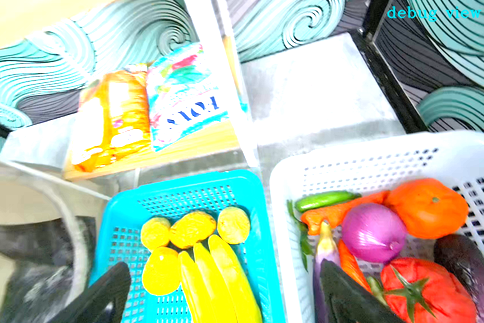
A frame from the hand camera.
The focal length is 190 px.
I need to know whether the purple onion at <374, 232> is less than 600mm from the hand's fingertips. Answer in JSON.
{"result": true}

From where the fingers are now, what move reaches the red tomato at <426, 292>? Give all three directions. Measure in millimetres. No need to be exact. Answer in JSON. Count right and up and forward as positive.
{"right_mm": 221, "up_mm": -123, "forward_mm": 61}

